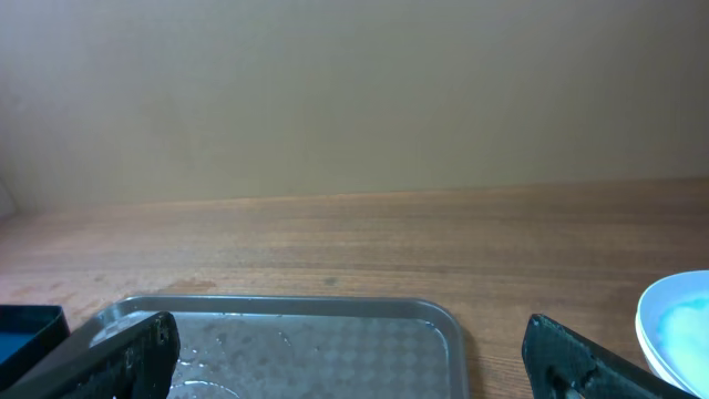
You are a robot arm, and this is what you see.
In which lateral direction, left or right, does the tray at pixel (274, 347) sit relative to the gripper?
Left.
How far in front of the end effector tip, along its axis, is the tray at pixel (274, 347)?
179 mm.
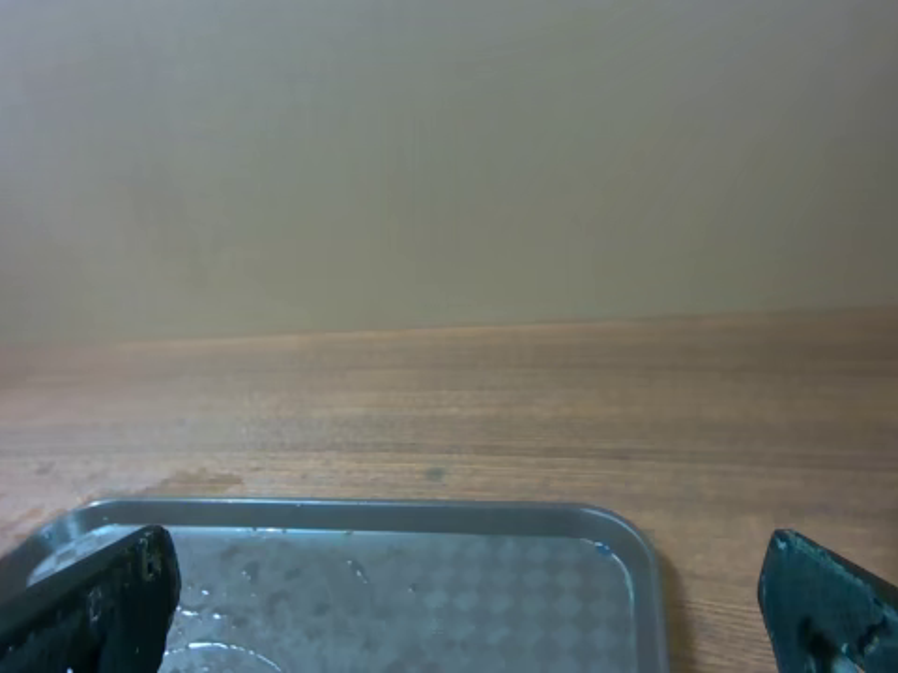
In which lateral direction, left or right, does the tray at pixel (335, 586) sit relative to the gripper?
Left.
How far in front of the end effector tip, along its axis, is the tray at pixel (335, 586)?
179 mm.
